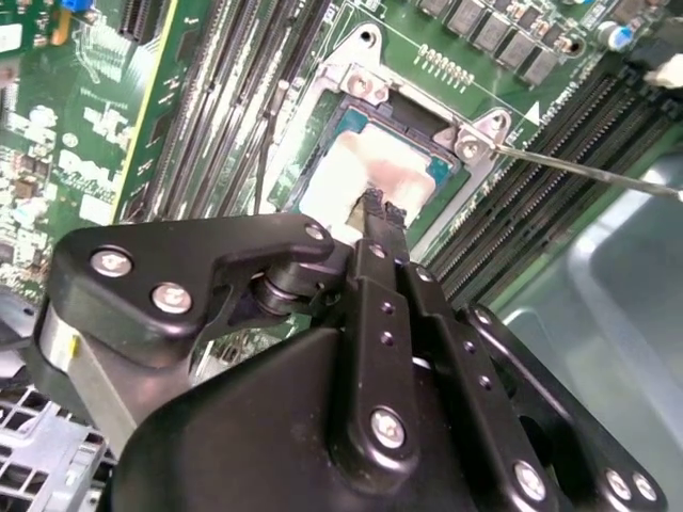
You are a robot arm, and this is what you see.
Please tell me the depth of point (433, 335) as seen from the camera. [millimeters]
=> 98 millimeters from the camera.
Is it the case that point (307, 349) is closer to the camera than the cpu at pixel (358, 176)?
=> yes
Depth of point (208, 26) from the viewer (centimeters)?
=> Looks like 13.7 centimeters.
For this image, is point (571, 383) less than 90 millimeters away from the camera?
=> no
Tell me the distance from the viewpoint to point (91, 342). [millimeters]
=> About 68 millimeters from the camera.
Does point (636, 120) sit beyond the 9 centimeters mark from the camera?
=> yes
